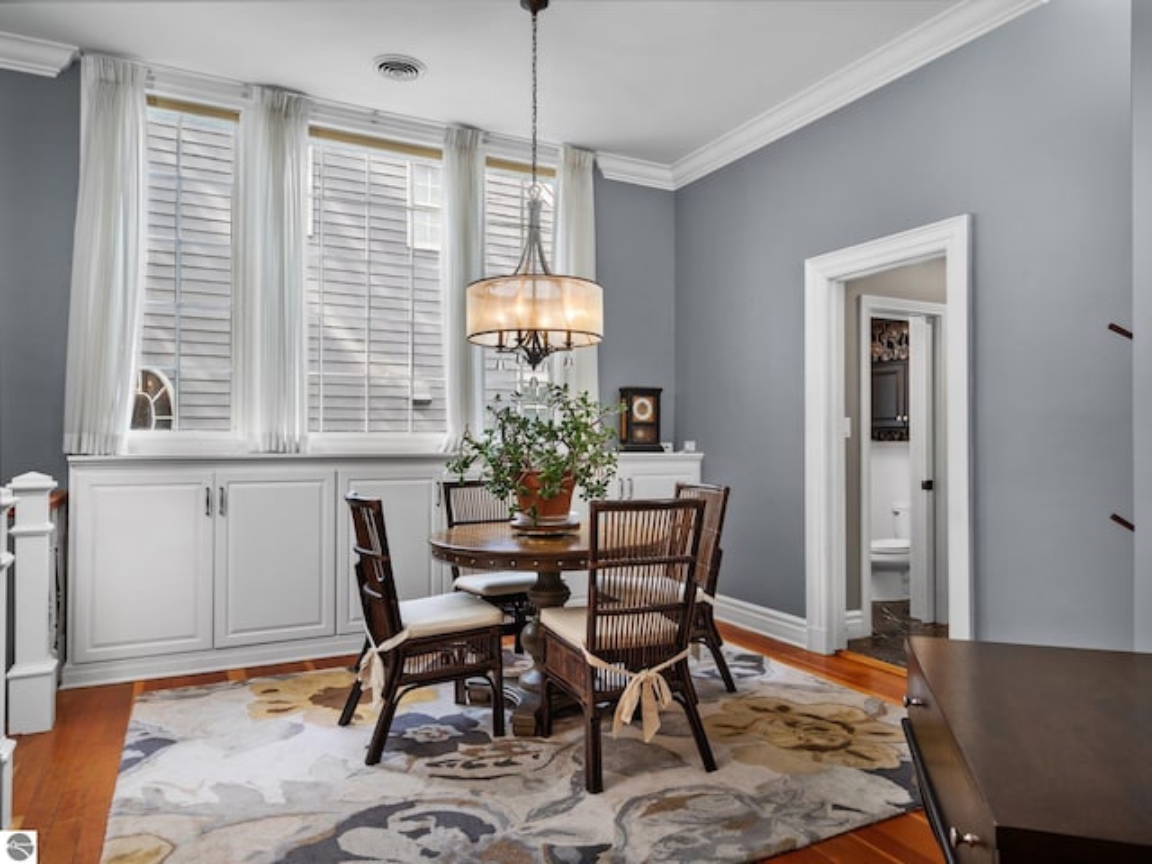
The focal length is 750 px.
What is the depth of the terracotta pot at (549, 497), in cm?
303.9
